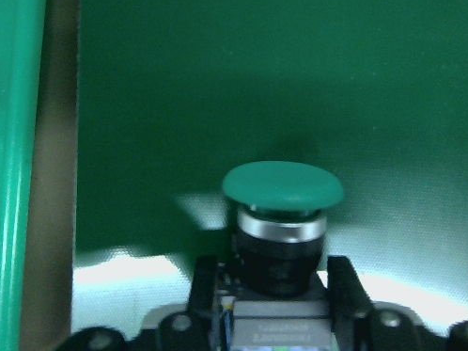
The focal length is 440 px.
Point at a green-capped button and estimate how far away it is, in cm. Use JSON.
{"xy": [273, 185], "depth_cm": 13.6}
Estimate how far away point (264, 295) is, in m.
0.130
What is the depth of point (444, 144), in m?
0.162
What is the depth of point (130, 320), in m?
0.161
